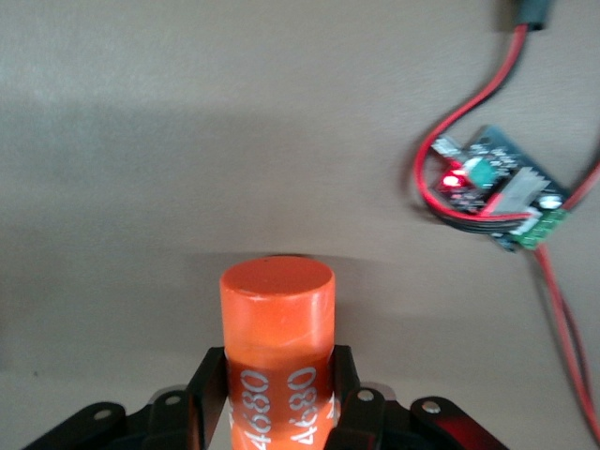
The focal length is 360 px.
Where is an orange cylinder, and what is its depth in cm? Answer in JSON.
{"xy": [277, 299], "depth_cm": 12.5}
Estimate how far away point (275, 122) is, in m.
0.16
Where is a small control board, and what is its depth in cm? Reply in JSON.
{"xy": [492, 178], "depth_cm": 15.1}
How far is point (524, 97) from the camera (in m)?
0.15
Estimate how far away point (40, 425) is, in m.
0.20
